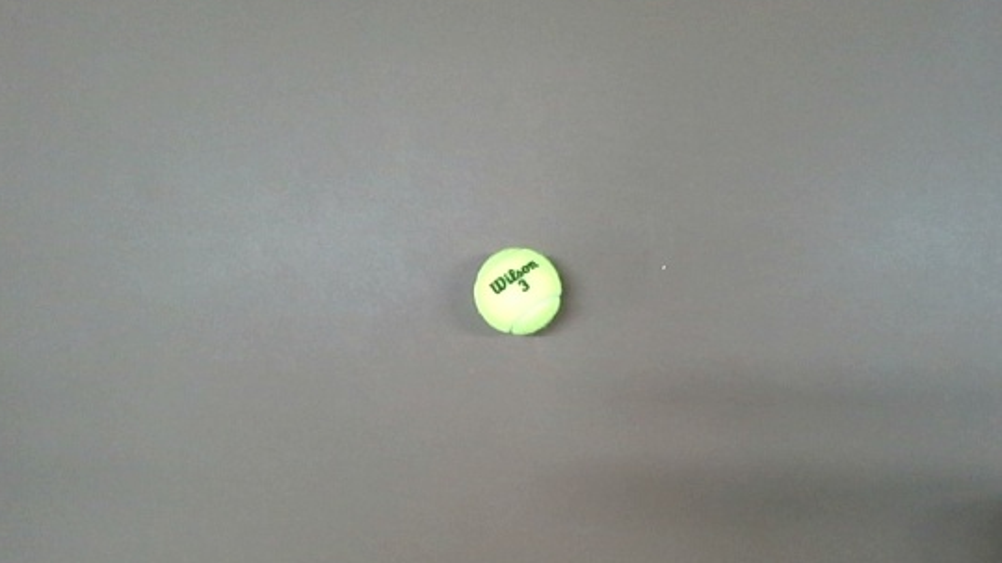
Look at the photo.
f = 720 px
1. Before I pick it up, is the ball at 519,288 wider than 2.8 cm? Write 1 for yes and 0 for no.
1
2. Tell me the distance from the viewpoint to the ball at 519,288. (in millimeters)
The ball at 519,288 appears at a camera distance of 547 mm.
